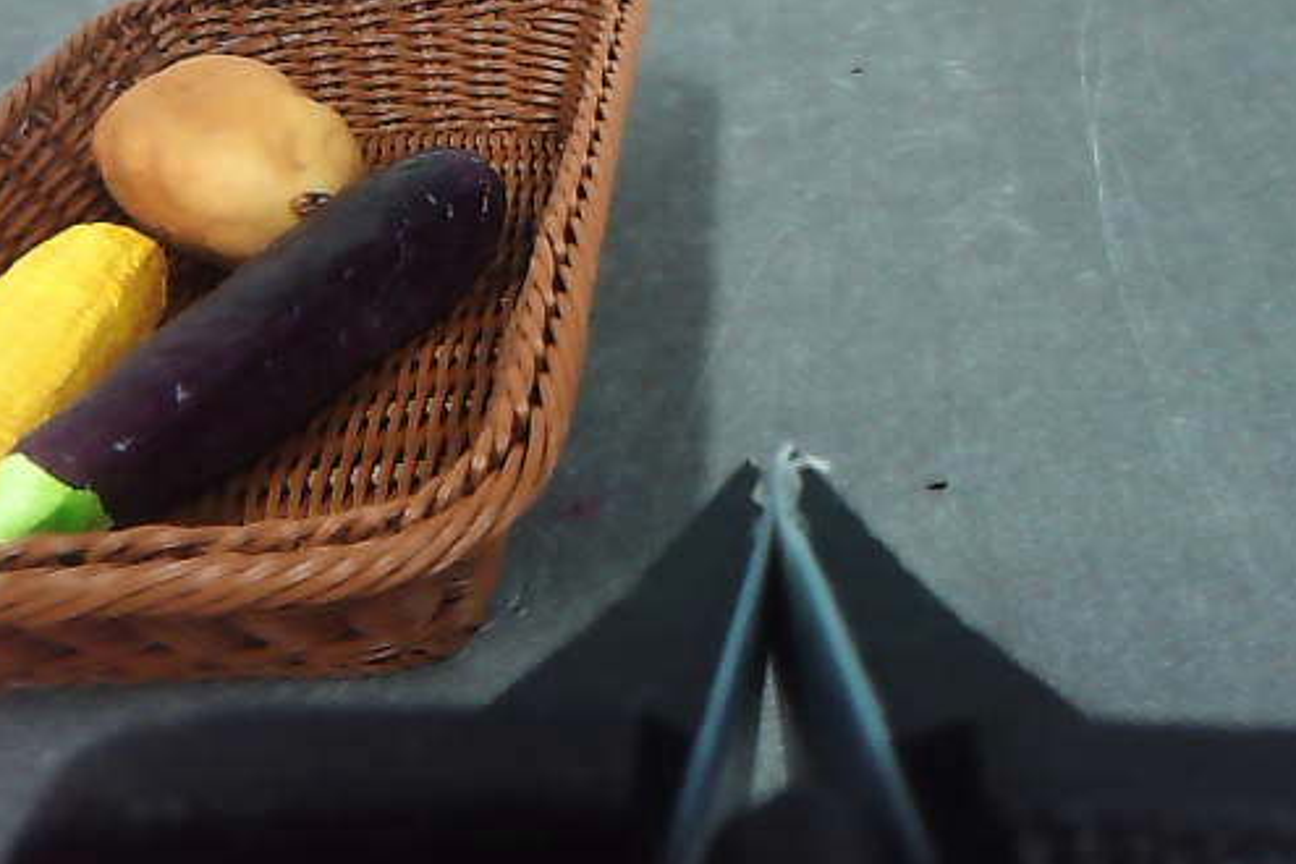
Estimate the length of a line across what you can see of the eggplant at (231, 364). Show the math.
Real span ~ 3.8 cm
Edge pixels: (188, 308), (286, 434)
Span in pixels = sqrt((286 - 188)**2 + (434 - 308)**2) = 160 px
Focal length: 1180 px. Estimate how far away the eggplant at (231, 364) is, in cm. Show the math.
Distance = focal length * real span / span in pixels = 1180 * 3.8 / 160 = 28.0 cm
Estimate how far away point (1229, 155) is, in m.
0.410
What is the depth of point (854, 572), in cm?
10.0
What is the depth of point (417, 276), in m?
0.316
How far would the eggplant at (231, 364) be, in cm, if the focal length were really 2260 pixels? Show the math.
Distance = focal length * real span / span in pixels = 2260 * 3.8 / 160 = 53.7 cm
